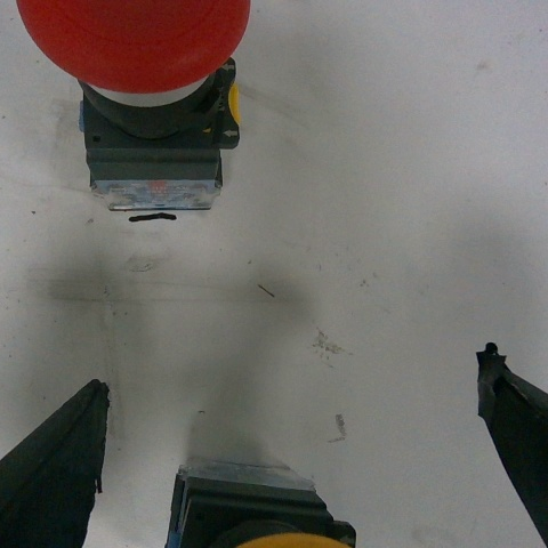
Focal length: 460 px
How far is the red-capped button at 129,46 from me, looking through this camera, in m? approx. 0.071 metres
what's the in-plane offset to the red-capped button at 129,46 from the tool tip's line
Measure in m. 0.025 metres left, then 0.066 metres up
